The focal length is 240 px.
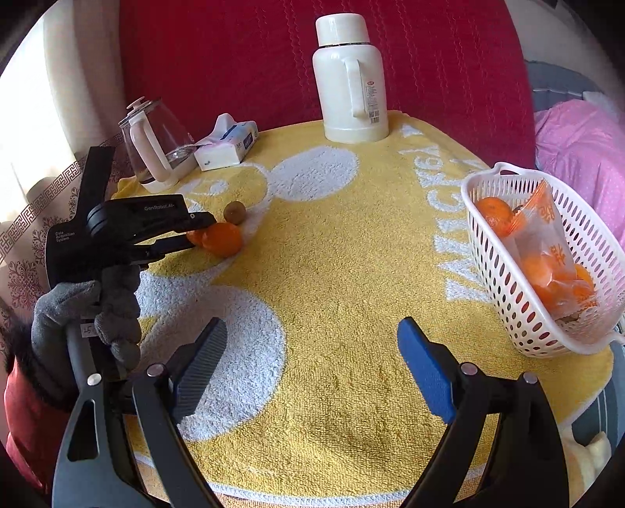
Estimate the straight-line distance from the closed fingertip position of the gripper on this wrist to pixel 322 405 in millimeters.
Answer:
58

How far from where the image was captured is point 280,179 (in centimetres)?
32.2

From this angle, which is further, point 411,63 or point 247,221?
point 411,63

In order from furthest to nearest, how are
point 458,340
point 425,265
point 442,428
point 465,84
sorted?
point 465,84
point 425,265
point 458,340
point 442,428

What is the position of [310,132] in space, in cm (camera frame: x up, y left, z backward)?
(24.9, -0.1, -44.1)

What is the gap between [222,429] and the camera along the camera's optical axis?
0.123 metres

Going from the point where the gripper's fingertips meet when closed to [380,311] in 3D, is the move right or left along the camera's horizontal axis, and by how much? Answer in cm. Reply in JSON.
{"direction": "right", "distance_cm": 5.2}

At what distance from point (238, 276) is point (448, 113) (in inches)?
34.57

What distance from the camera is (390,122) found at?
1.384 feet

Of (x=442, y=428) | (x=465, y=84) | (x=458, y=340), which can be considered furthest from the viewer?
(x=465, y=84)

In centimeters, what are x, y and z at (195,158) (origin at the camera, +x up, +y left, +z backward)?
(19.0, 22.0, -40.0)

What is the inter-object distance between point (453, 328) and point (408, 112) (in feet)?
2.602

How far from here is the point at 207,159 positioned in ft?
1.313

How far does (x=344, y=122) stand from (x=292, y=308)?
32.9 cm

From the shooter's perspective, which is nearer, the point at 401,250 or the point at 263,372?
the point at 263,372

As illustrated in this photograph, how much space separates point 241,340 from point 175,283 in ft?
0.371

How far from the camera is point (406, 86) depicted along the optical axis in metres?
0.622

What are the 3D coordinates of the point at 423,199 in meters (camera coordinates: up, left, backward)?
(0.064, -0.129, -0.245)

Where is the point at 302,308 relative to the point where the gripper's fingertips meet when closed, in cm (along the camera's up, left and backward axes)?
(-0.4, 0.7, -5.6)

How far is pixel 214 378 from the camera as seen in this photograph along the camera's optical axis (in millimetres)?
153

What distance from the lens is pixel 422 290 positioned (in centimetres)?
17.3

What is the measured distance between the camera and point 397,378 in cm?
13.3

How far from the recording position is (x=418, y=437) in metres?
0.102

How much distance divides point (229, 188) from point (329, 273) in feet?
0.706

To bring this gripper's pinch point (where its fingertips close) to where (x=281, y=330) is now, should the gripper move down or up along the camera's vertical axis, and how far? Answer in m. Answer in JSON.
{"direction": "down", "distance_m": 0.020}

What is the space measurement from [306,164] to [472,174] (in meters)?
0.247

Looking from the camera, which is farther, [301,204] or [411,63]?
[411,63]
